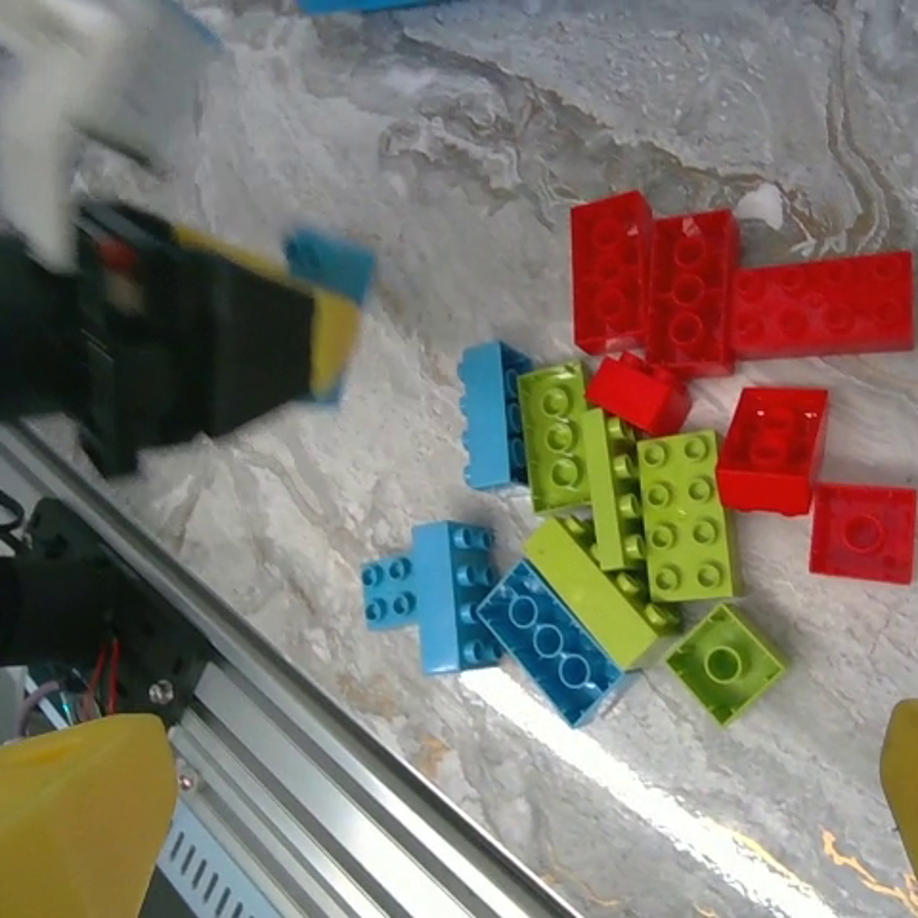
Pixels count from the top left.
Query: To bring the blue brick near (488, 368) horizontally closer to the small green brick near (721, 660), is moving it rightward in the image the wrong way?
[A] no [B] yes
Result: [A]
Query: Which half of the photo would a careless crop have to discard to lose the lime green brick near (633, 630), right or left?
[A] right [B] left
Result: [A]
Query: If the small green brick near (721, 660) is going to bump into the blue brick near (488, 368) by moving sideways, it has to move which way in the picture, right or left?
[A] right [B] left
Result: [B]
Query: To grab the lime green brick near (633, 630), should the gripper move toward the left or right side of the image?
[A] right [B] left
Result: [A]
